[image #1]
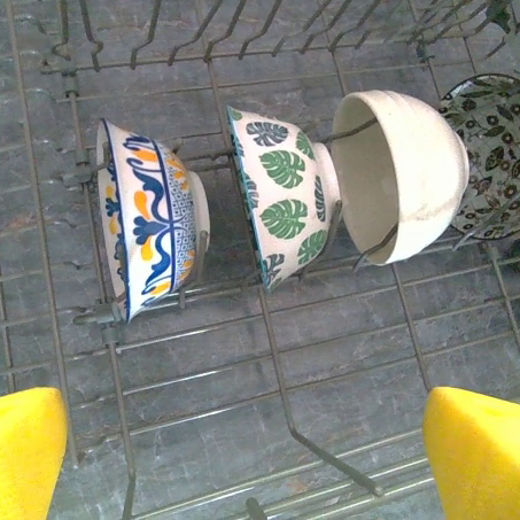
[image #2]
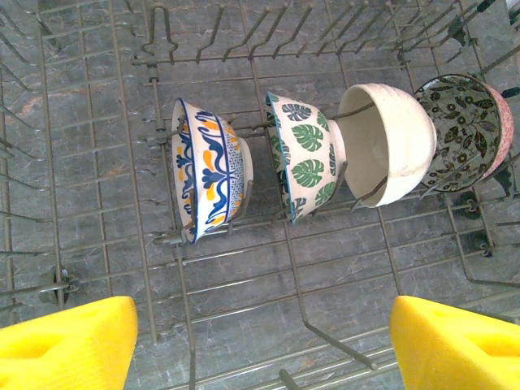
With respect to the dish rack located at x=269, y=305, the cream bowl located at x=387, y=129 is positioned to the right in the frame.
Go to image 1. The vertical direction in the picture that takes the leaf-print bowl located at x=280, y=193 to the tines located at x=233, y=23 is up.
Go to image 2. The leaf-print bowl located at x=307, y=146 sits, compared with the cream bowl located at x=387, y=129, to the left in the photo.
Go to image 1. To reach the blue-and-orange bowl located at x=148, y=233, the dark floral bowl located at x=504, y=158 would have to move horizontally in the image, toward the left.
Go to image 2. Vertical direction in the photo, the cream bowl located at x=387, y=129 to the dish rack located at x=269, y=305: down.
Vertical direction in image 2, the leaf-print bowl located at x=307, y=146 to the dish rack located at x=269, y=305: down.
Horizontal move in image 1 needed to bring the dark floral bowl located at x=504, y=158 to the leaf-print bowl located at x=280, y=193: left.
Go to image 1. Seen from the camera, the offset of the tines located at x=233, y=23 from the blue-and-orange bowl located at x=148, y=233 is 4.1 cm to the right, 15.6 cm up and 10.1 cm forward.
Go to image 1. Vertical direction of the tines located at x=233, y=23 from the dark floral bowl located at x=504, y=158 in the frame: up
